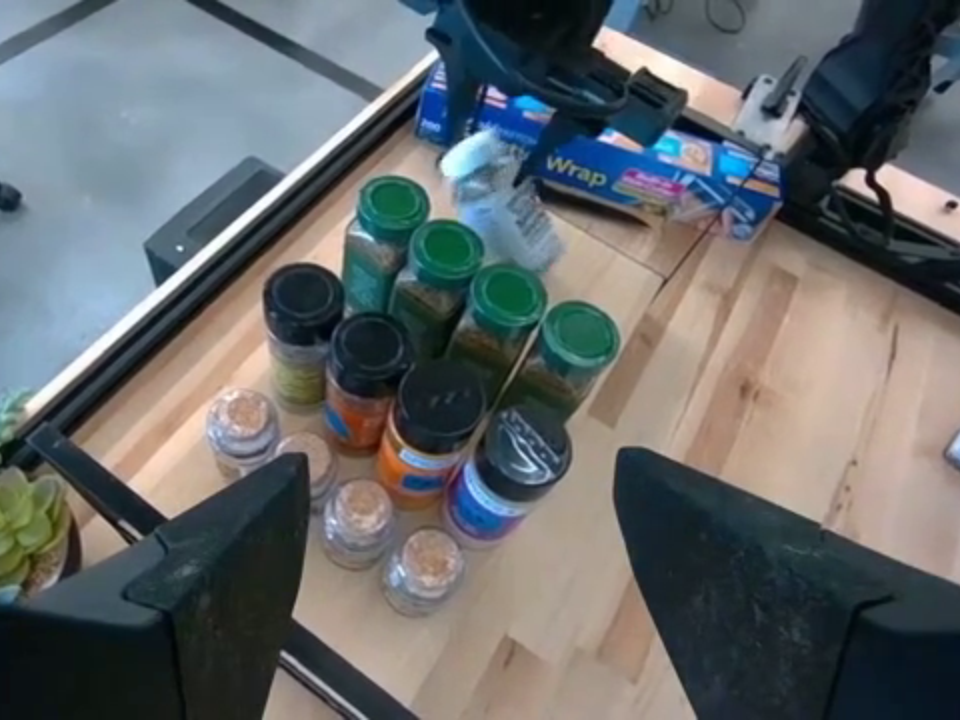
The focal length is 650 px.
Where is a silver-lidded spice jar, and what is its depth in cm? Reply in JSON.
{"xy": [241, 413], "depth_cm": 35.8}
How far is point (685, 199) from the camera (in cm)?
61.2
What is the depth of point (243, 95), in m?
1.829
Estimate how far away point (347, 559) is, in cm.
36.4
